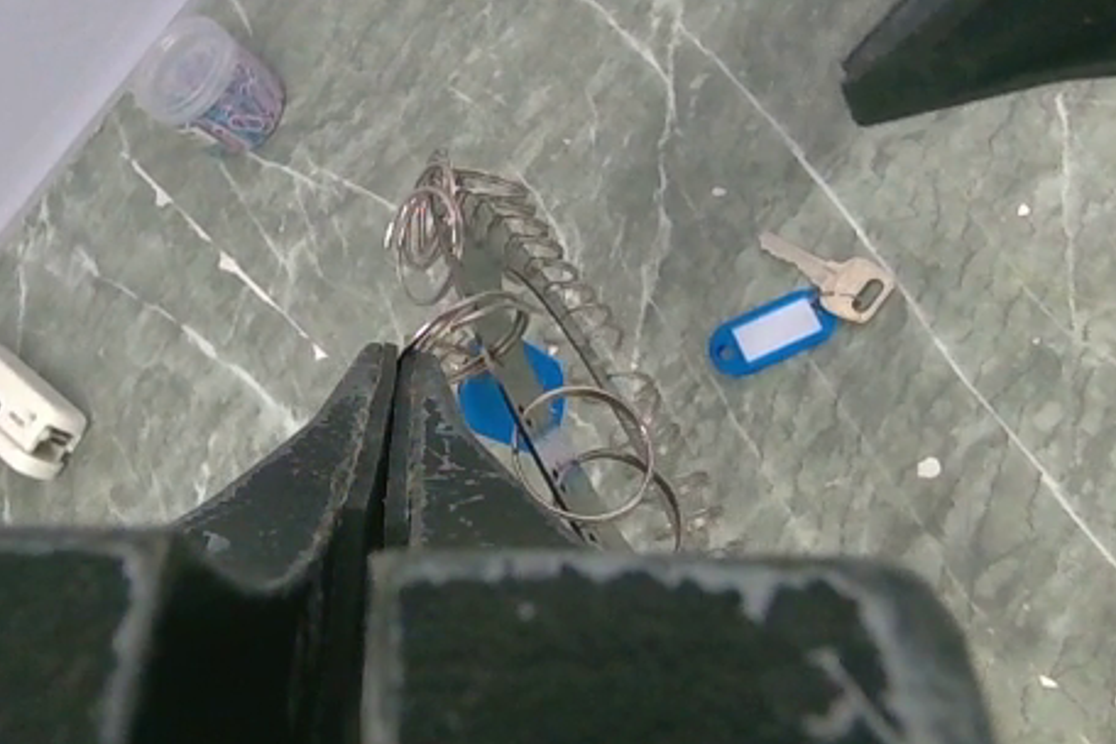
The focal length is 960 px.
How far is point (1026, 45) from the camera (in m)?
0.13
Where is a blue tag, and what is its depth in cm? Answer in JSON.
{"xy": [779, 324], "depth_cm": 35.7}
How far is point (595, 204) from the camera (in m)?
0.41
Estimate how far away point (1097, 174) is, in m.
0.33
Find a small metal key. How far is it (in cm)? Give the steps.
Pixel: (840, 285)
Edges: (763, 234), (881, 304)
Span in pixels = √((881 - 763)² + (304 - 234)²) = 137 px
Actual span ≈ 5.0 cm
Distance from the camera = focal length · actual span / span in pixels = 960 · 5.0 / 137 = 35.0 cm
